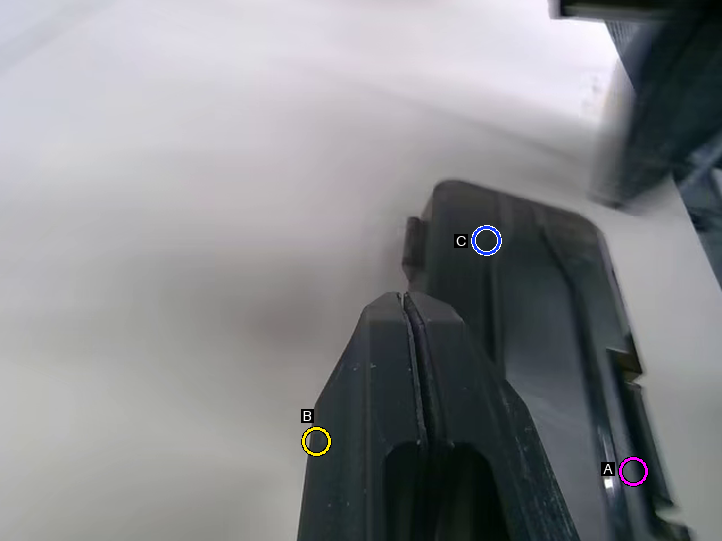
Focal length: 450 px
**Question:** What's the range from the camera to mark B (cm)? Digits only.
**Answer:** 6.0

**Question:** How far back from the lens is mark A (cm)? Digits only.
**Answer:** 11.4

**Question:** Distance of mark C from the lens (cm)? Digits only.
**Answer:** 16.3

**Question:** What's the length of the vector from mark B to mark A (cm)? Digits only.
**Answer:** 9.8

